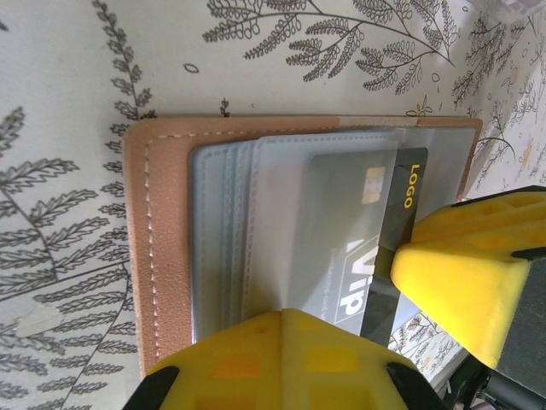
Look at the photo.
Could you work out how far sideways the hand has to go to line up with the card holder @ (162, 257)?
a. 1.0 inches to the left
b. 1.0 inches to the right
a
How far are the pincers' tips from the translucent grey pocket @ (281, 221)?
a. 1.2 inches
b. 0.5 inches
a
